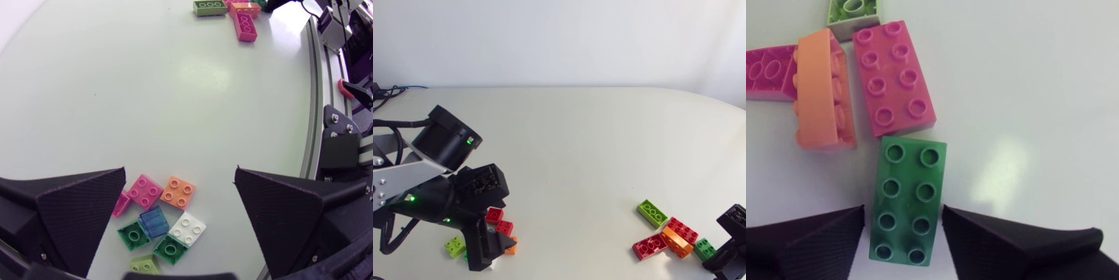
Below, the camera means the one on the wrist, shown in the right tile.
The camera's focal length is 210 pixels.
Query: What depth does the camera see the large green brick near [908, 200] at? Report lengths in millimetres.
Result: 101 millimetres
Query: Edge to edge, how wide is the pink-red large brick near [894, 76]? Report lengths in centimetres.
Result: 3.1 centimetres
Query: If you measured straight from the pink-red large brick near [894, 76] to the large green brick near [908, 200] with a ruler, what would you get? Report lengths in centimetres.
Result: 6.2 centimetres
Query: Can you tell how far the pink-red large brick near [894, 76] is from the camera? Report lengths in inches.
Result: 3.9 inches
